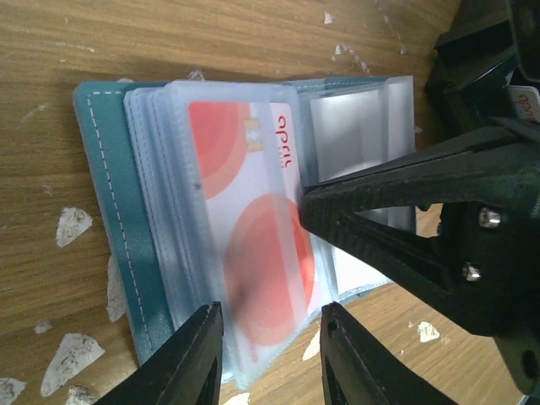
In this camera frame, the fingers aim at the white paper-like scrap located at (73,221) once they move up.
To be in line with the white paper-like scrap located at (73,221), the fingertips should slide 5.7 cm to the left.
